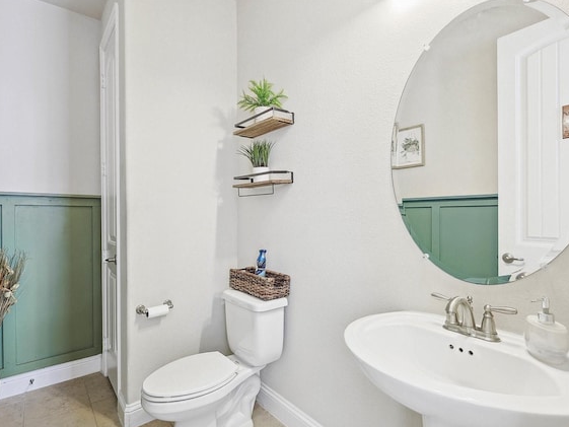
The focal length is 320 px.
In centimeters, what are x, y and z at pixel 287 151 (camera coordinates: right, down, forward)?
(2, -35, 179)

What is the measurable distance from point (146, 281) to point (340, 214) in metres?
1.13

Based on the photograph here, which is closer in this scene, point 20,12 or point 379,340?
point 379,340

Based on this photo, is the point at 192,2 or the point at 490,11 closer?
the point at 490,11

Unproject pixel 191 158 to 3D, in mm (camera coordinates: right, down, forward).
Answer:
(-577, -337, 1956)

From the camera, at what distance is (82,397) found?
202 cm

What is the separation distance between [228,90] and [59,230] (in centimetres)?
154

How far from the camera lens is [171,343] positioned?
1.86 m

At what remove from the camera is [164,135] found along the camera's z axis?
6.08 feet

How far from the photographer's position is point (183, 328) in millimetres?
1906

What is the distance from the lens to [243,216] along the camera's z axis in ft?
6.95

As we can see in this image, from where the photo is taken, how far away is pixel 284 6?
179 centimetres

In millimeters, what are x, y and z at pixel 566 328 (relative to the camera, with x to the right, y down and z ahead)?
(754, 307, 864)

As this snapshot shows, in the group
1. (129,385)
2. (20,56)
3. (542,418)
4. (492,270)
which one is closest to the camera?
(542,418)

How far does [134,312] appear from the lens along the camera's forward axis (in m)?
1.72

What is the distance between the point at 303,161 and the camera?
5.52ft

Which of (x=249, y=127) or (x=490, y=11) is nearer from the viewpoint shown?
(x=490, y=11)

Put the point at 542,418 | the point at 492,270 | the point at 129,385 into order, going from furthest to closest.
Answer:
the point at 129,385 > the point at 492,270 > the point at 542,418

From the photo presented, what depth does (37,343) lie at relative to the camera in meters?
2.13

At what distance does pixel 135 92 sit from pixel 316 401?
1889 millimetres

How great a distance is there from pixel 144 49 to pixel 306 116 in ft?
3.27

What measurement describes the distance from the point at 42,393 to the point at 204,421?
135 cm

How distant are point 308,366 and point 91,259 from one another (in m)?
1.76
